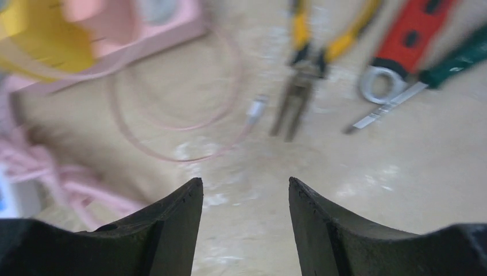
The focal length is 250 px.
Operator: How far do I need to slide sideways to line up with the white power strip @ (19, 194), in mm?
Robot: 249 millimeters left
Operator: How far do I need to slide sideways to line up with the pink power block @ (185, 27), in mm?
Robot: 50 millimeters left
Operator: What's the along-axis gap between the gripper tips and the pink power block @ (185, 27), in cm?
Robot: 12.8 centimeters
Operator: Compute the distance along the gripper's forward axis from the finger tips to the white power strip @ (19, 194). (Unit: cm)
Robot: 6.2 centimeters
